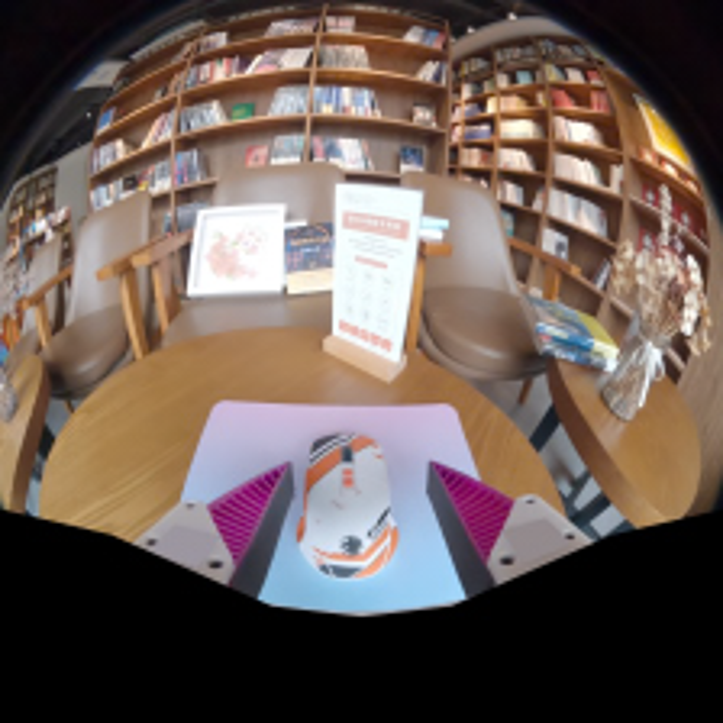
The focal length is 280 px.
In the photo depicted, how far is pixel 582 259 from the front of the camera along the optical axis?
1.630 m

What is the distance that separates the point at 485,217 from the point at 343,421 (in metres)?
0.995

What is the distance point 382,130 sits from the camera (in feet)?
4.677

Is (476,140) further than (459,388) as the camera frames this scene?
Yes

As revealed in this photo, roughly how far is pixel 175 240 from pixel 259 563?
805 mm

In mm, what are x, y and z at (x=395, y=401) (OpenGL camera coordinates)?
(36, -45, -304)

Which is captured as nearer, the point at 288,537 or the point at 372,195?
the point at 288,537

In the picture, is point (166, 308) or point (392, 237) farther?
point (166, 308)

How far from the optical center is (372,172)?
142.6cm

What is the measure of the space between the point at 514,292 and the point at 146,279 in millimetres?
1312

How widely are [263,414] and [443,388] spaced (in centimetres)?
20.6

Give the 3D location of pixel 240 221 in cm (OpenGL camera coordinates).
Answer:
(-35.6, 40.9, -70.2)

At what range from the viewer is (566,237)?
66.05 inches

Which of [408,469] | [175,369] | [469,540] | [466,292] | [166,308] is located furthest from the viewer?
[466,292]

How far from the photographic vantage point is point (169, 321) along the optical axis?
0.637 m

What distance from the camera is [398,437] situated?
0.263 meters

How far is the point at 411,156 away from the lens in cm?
146.3

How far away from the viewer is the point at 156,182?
112.3cm

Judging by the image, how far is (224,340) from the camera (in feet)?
1.242

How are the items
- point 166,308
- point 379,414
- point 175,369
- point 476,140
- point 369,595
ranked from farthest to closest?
point 476,140
point 166,308
point 175,369
point 379,414
point 369,595

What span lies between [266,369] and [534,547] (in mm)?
324

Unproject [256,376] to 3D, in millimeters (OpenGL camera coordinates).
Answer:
(-125, -19, -321)

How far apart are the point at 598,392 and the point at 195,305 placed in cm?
94.1
